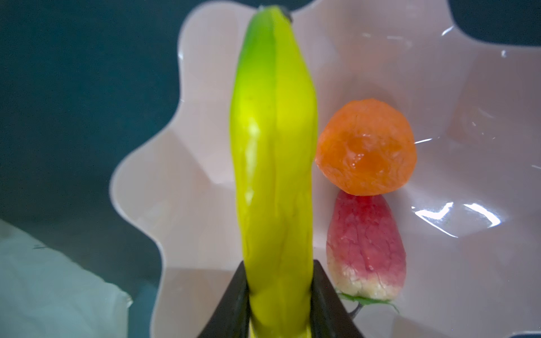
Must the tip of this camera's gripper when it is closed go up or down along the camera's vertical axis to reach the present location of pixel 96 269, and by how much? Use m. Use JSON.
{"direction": "down", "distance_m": 0.055}

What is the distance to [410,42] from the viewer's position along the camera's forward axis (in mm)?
106

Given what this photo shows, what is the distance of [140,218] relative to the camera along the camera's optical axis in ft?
0.386

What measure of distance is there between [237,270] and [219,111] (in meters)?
0.092

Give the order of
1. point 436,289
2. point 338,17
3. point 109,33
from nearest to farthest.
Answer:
point 338,17
point 436,289
point 109,33

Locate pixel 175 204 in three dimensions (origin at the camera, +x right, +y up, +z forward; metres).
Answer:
(-0.069, -0.026, 0.130)

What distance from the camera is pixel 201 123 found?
127mm

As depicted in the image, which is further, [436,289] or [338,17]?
[436,289]

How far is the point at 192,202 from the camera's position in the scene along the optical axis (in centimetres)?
13.6

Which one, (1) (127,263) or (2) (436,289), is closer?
(2) (436,289)

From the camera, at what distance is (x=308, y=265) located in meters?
0.069

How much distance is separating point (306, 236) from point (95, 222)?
24.1 centimetres

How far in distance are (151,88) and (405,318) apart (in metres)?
0.263

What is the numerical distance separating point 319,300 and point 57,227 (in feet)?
0.942

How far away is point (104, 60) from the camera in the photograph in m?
0.178

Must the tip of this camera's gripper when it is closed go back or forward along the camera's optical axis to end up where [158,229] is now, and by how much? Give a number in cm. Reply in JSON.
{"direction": "forward", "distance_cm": 3.0}

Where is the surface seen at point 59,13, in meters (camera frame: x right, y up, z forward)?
(-0.207, 0.134, 0.180)

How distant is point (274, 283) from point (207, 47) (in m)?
0.114

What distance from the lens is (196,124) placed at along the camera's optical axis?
126 millimetres

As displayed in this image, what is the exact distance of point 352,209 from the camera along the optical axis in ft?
0.419

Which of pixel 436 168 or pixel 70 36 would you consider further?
pixel 70 36

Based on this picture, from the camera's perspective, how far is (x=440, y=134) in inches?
4.77

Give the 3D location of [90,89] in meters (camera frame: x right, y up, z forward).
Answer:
(-0.180, 0.067, 0.183)

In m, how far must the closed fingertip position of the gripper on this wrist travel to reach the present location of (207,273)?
0.067

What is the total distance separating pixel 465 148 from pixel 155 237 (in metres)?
0.202

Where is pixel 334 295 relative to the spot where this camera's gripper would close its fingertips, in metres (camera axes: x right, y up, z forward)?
(0.021, 0.007, -0.027)

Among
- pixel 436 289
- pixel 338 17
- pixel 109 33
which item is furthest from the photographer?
pixel 109 33
